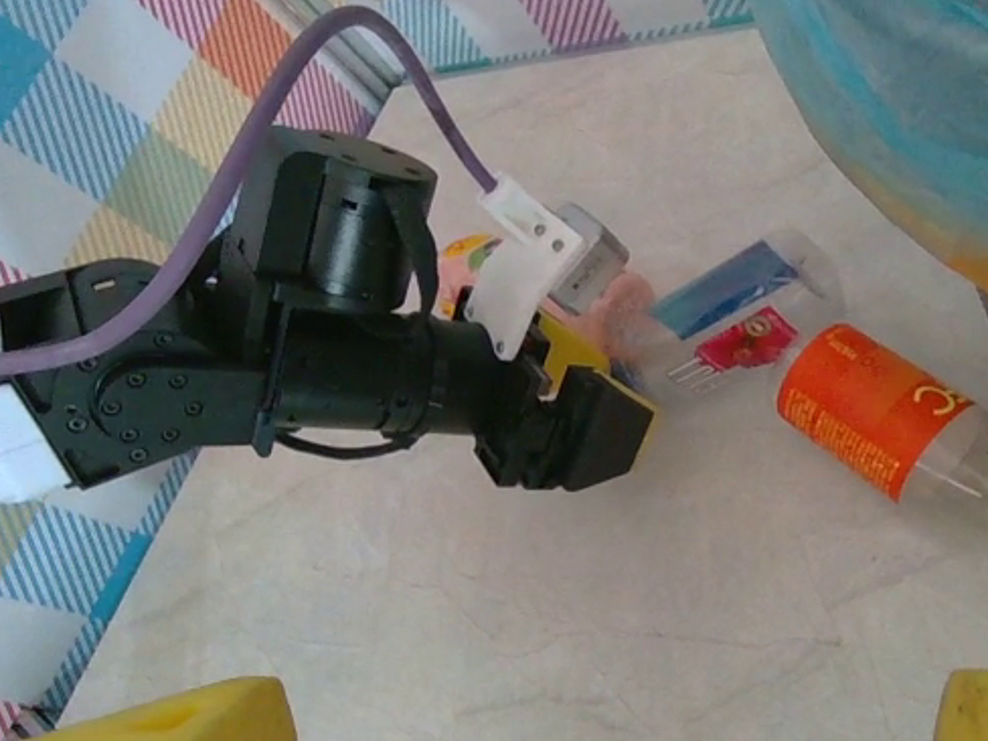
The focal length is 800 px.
Q: Does sliding the light-blue bag at (930, 120) across to the orange-label bottle bring it closer to the camera or take it farther from the camera?
A: farther
Q: Horizontally in the image, which side of the orange-label bottle is the gripper on?
A: left
Q: Ignoring horizontal offset, is the orange-label bottle down or up from the light-blue bag at (930, 120) in the frame?
A: down
